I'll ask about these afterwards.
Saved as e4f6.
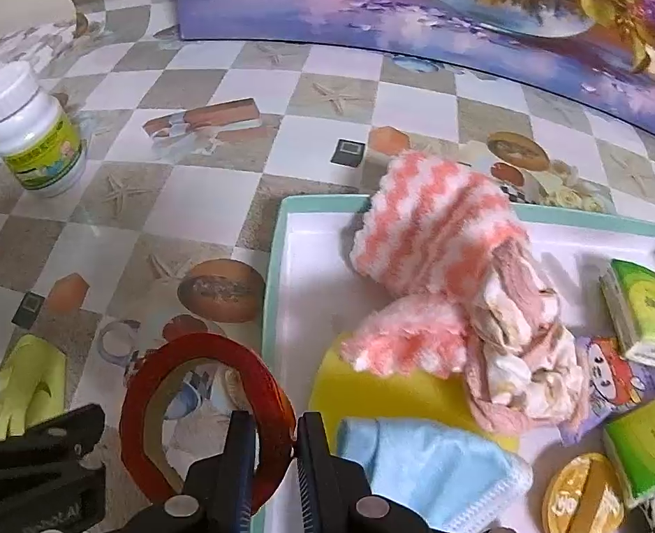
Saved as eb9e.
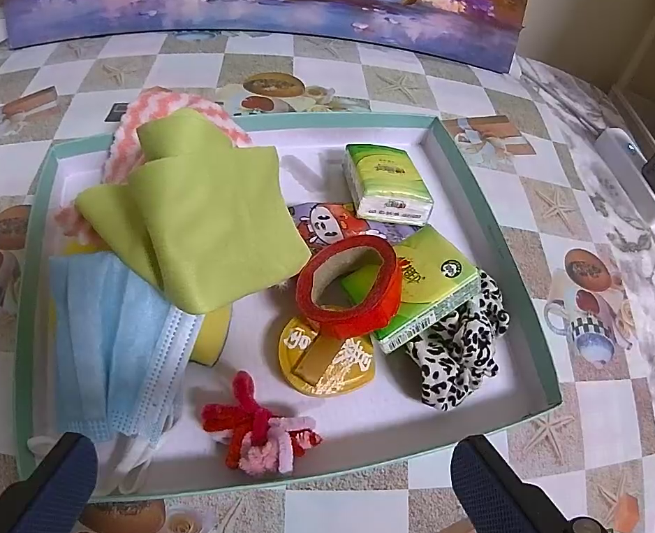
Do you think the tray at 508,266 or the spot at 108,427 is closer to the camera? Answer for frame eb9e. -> It looks like the spot at 108,427 is nearer.
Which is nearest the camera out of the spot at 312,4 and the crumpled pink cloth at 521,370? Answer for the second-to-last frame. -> Looks like the crumpled pink cloth at 521,370.
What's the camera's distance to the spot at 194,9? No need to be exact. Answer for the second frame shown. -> Close to 15 in.
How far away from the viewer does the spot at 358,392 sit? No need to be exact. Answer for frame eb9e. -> Depth: 9 in.
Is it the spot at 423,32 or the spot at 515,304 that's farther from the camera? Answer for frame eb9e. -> The spot at 423,32 is further.
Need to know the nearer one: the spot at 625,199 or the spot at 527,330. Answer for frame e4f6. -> It's the spot at 527,330.
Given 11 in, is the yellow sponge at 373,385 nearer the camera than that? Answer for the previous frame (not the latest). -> yes
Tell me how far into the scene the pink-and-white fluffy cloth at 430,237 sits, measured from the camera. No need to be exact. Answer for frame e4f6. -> About 8 in.
